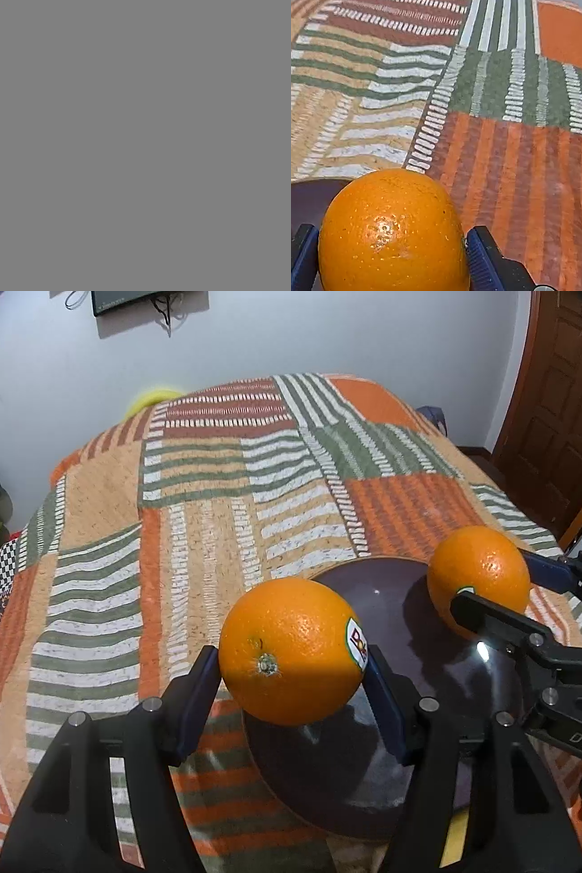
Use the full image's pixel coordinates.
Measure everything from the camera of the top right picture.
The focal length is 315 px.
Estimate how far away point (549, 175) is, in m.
0.23
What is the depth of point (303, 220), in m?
0.20
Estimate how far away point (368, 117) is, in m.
0.31
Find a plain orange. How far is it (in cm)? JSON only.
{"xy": [392, 252], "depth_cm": 9.6}
